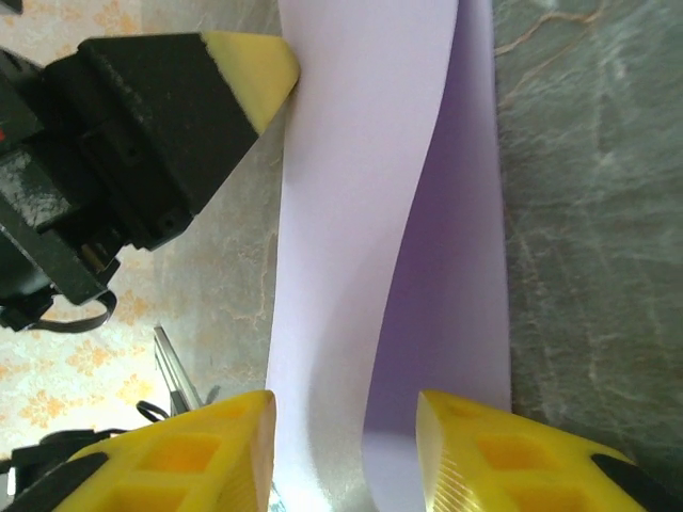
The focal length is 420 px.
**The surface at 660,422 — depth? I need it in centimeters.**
6.3

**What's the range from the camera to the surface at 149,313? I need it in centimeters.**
67.7

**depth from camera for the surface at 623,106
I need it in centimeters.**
6.4

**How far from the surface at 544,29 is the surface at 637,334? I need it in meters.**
0.055

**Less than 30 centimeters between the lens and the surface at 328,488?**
Yes

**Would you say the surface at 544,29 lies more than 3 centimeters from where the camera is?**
Yes

